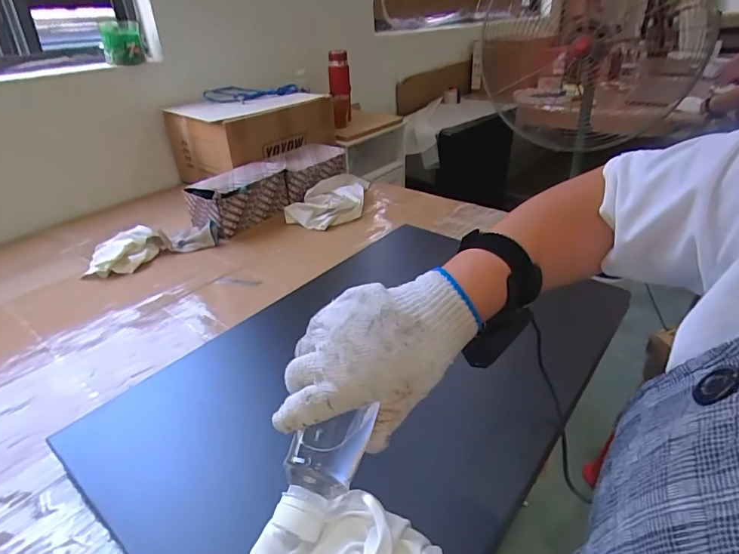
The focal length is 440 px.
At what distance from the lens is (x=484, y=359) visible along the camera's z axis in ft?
1.17

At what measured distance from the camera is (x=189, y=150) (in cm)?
146.1

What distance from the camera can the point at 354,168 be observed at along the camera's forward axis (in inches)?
82.75

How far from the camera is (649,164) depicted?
31.7 centimetres

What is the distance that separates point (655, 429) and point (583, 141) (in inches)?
64.66

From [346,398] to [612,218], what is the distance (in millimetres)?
236

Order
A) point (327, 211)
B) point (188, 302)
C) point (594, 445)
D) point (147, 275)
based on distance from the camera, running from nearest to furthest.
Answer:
point (188, 302) → point (147, 275) → point (327, 211) → point (594, 445)

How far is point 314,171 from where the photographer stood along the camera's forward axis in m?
1.37

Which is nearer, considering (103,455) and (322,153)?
(103,455)

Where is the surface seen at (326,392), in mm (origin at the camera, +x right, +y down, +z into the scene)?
(-28, 75, 288)

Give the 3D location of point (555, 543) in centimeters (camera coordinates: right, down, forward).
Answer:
(49.4, 71.1, 117.4)

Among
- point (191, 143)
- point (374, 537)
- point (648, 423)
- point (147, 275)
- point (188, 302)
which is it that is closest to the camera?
point (648, 423)

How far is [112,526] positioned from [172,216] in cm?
108.3

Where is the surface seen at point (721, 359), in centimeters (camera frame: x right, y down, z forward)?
(17.9, 4.2, 22.4)

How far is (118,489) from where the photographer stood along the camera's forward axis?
50.3cm

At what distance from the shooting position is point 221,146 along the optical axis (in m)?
1.35

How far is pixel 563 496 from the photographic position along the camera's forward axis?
1.21m

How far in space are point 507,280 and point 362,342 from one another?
115 mm

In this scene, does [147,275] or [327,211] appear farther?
[327,211]

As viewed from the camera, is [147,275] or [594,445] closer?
[147,275]

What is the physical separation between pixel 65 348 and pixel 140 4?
1.20 metres

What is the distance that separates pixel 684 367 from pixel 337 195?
1.13 metres

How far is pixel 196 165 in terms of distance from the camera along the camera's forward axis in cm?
148.2
